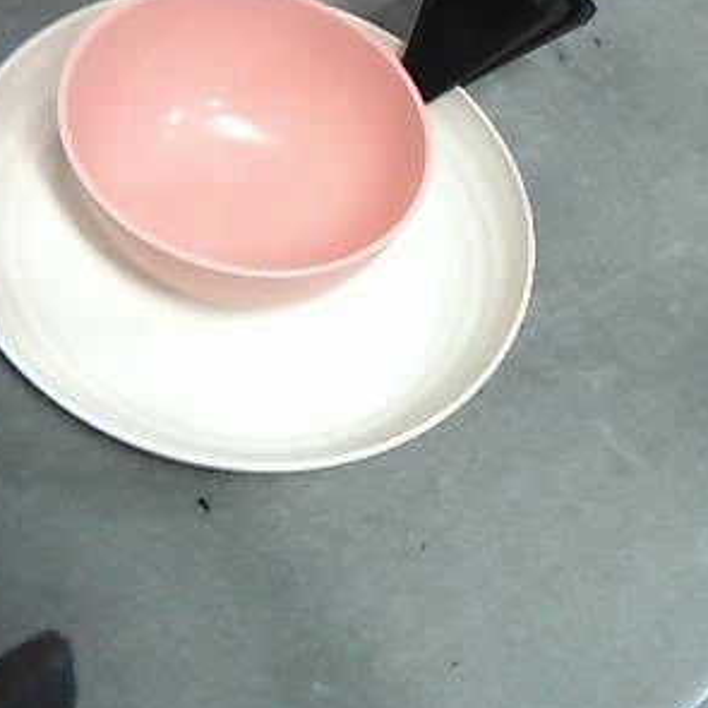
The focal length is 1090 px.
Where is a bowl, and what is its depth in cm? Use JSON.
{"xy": [241, 126], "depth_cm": 42.7}
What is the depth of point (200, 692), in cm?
33.4
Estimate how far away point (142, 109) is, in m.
0.399
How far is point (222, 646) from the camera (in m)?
0.342
